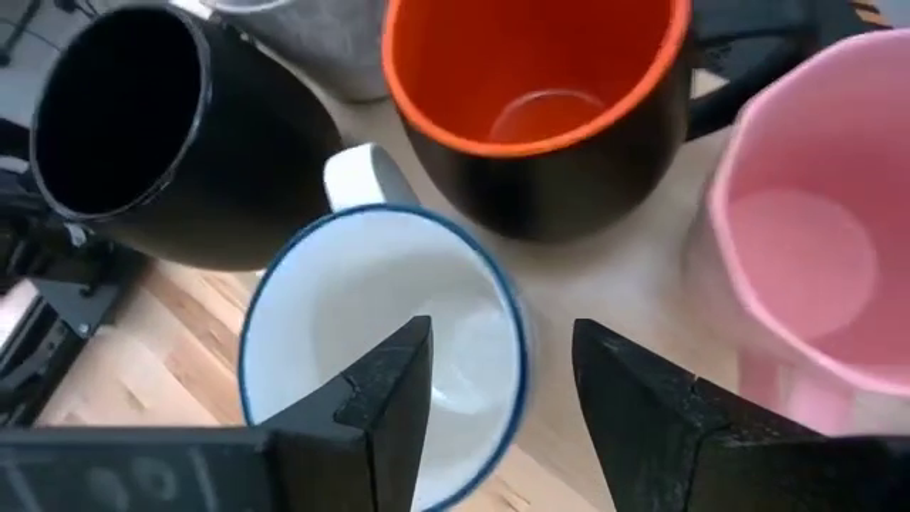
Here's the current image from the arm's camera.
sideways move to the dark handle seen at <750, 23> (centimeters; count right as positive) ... +7.2
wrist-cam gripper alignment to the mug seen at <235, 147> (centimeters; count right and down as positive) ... [-8.9, -3.6]
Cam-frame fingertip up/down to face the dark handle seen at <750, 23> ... up
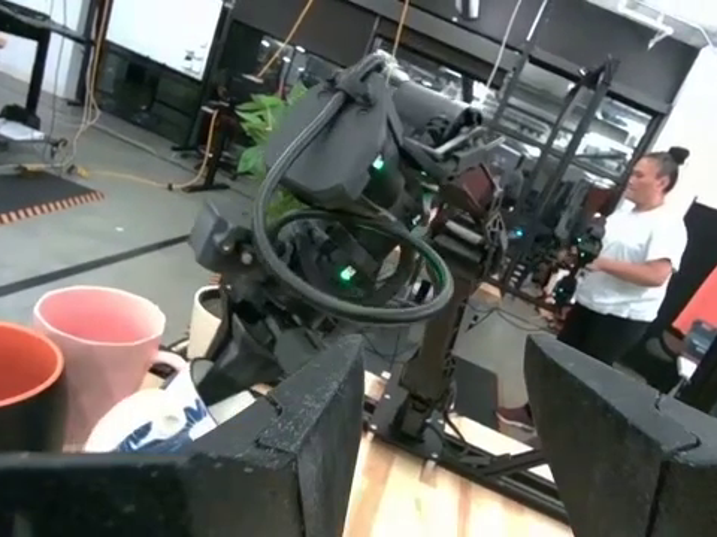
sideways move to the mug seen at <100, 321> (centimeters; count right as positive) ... -26.4
